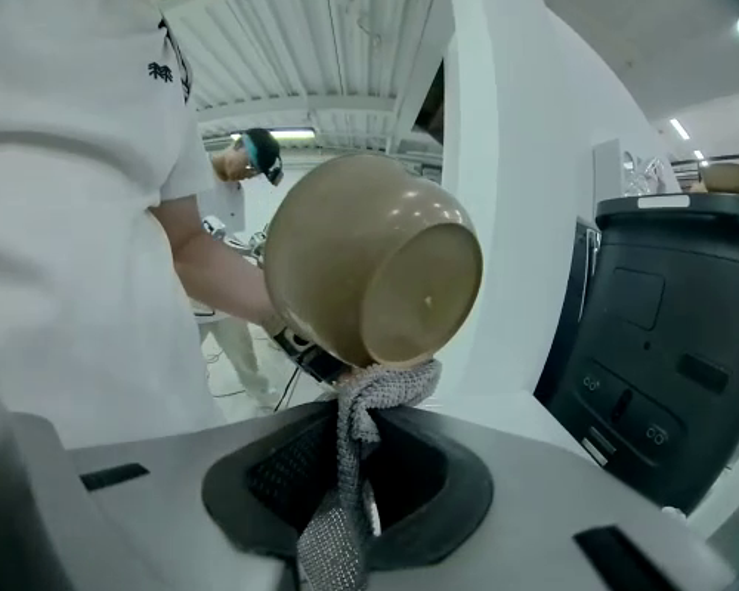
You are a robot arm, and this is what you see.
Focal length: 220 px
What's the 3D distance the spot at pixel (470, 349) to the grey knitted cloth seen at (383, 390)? Best guess: 481mm.
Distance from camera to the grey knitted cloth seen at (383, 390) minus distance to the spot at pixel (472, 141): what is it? -420mm.
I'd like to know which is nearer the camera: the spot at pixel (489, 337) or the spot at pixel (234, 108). Closer: the spot at pixel (489, 337)
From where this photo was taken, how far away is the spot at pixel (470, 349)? 490mm, roughly.
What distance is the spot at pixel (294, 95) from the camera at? I'd say 2104mm.
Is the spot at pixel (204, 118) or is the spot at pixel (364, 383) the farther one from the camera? The spot at pixel (204, 118) is further.
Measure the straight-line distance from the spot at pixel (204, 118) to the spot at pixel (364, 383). Straight line: 3891mm.
